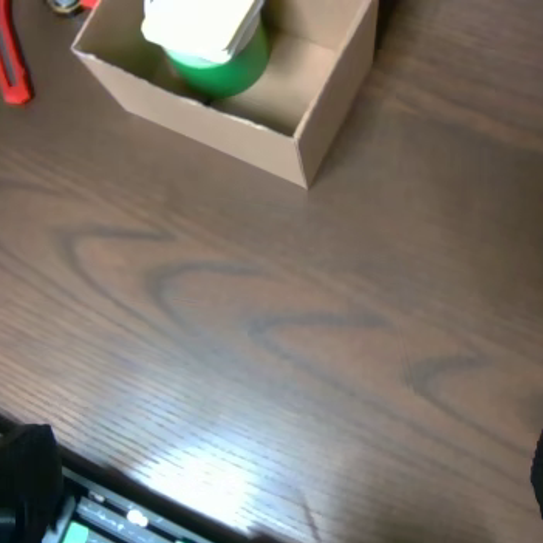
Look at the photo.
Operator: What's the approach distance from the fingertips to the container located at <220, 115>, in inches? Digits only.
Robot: 11.6
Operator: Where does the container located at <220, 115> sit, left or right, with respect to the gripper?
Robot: left
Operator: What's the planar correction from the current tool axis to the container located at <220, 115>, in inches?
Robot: 2.1 left, 1.1 up
